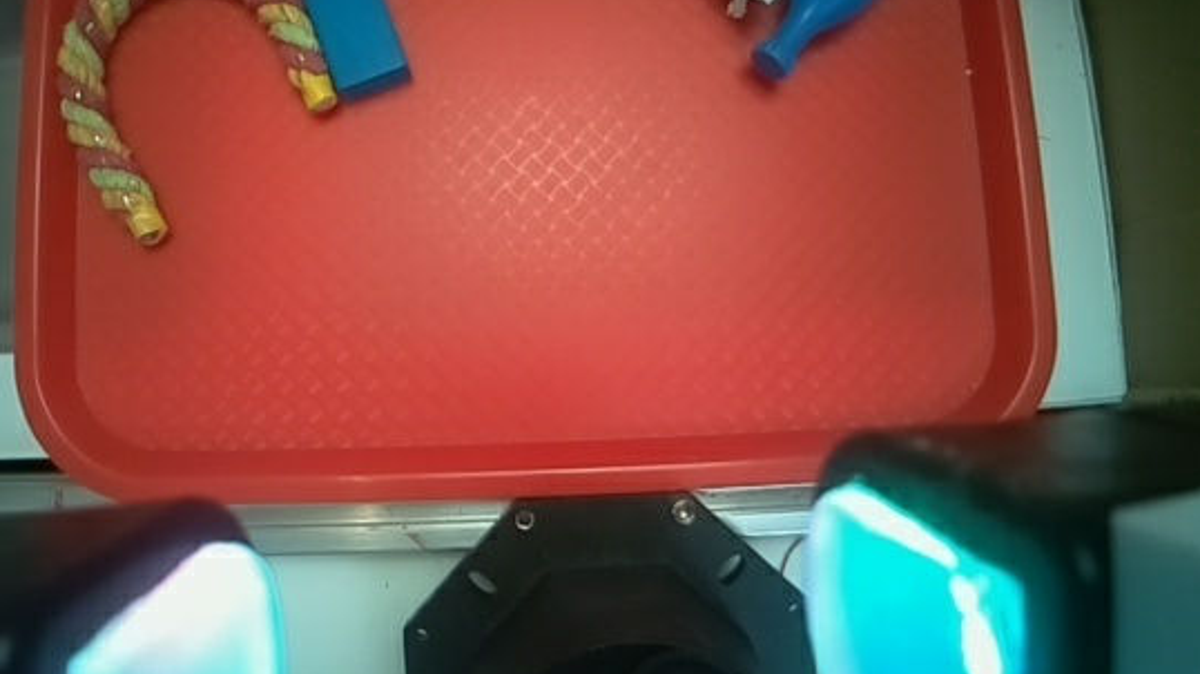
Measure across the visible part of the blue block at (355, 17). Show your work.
Actual size ≈ 3.1 cm
Endpoints: (317, 32), (386, 6)
Size in the image = √((386 - 317)² + (32 - 6)²) = 74 px
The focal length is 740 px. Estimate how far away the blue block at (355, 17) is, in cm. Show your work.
Distance = focal length · actual size / size in the image = 740 · 3.1 / 74 = 31.0 cm
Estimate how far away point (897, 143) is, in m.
0.315
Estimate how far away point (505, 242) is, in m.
0.307
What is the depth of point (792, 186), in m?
0.312
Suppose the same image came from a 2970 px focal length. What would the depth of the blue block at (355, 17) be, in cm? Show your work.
Distance = focal length · actual size / size in the image = 2970 · 3.1 / 74 = 124.4 cm
